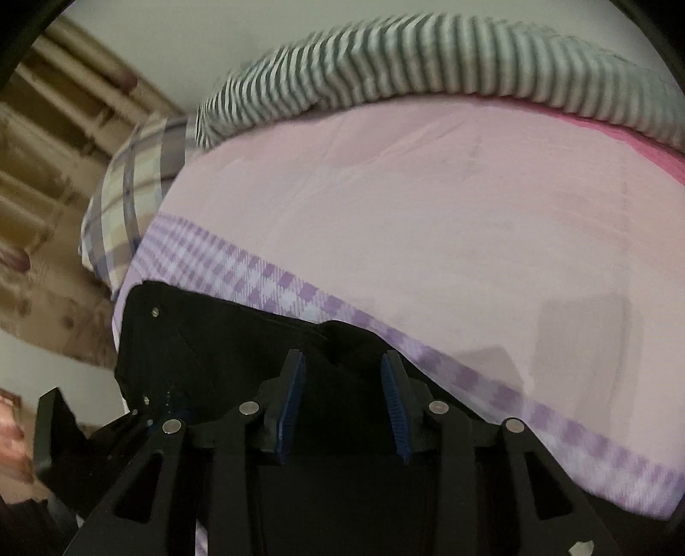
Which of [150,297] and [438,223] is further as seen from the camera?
[150,297]

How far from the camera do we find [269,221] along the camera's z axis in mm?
253

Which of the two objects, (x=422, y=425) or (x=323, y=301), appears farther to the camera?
(x=323, y=301)

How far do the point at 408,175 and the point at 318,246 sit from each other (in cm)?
9.6

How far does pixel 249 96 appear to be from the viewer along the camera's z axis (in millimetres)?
280

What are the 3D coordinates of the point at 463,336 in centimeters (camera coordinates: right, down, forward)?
(7.2, 2.9, 13.8)

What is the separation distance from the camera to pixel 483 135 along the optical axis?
179 millimetres

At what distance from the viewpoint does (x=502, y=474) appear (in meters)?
0.048

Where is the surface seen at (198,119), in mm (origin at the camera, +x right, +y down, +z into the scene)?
(-287, -340, 393)

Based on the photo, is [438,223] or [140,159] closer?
[438,223]

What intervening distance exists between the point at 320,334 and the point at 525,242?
145 mm

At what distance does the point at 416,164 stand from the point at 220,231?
235 mm

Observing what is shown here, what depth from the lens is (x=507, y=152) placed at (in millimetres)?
163

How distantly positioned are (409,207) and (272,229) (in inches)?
5.24

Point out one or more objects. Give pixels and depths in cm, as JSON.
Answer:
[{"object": "pants", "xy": [343, 338], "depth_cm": 14.8}]

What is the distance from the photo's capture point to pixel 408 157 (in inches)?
8.10

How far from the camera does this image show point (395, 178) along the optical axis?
0.203 meters

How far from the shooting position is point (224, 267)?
262 mm
